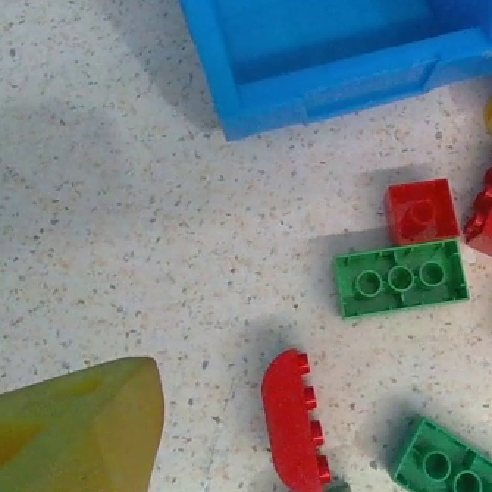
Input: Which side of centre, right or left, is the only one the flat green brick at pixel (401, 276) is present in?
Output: Right.
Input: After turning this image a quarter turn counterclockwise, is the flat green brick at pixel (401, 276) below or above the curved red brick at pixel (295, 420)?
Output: Above.
